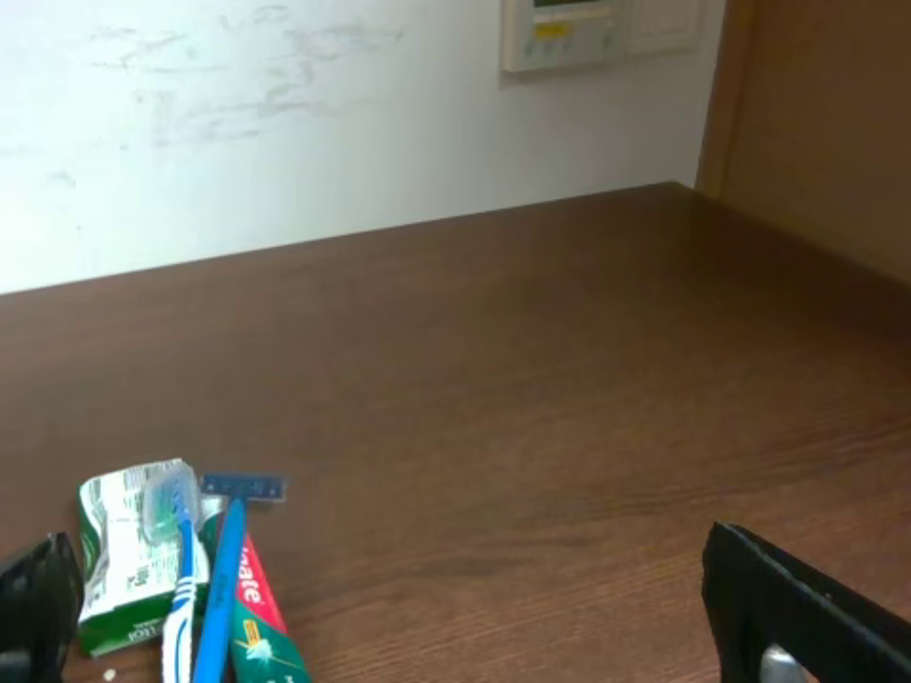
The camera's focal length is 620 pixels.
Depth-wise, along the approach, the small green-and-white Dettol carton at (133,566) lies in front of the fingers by 0.13 m.
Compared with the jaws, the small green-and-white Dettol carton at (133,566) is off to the left.
